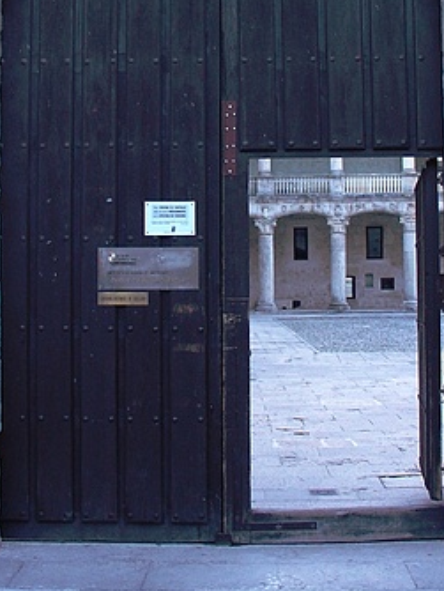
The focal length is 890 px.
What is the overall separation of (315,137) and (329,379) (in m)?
7.57

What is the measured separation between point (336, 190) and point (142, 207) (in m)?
32.7

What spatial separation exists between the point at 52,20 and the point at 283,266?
3401 cm

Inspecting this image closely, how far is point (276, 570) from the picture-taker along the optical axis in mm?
3988

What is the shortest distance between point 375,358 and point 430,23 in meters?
10.8

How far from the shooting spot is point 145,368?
4355 mm

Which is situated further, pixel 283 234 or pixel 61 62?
pixel 283 234

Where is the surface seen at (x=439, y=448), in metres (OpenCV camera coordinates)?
(1.08, 0.76, 4.51)

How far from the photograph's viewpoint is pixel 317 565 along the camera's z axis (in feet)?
13.3

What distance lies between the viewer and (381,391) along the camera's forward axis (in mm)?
10111

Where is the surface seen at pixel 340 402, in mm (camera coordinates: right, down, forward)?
(1218, 1089, 9264)

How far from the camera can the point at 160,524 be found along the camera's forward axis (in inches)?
173

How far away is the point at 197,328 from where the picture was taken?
14.3ft

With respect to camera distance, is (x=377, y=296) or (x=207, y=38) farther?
(x=377, y=296)

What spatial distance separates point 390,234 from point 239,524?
3529 centimetres

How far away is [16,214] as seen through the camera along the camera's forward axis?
14.2ft

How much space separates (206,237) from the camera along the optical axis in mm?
4331

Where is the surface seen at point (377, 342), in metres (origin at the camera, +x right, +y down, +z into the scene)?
(3.23, 0.96, 18.60)

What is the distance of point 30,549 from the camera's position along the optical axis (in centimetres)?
429

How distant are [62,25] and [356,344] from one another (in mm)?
14442
